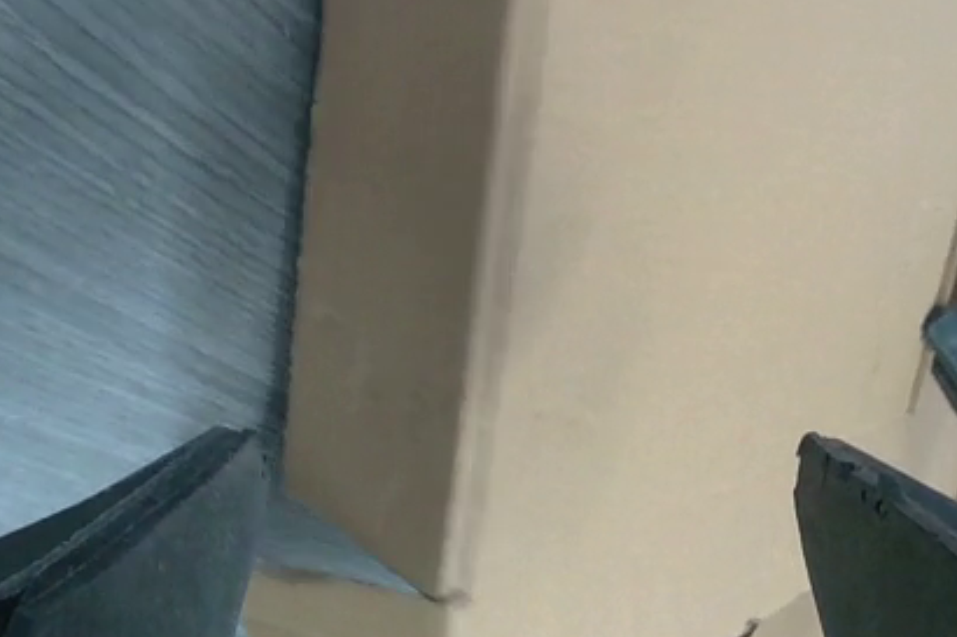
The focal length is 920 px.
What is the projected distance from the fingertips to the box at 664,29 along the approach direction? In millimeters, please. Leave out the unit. 90
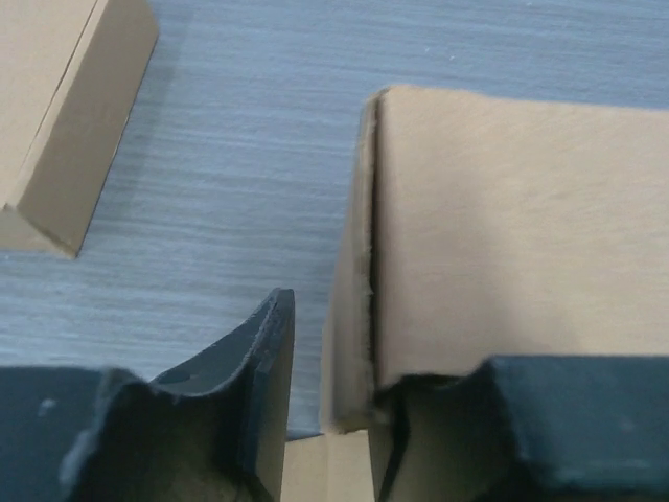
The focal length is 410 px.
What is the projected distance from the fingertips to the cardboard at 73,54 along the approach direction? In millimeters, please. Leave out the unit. 148
